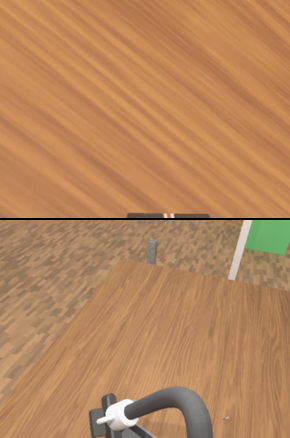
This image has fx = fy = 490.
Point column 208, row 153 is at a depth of 0.176 m.
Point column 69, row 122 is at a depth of 0.156 m.
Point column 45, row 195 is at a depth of 0.145 m.
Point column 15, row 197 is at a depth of 0.141 m.
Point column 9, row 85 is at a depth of 0.151 m.
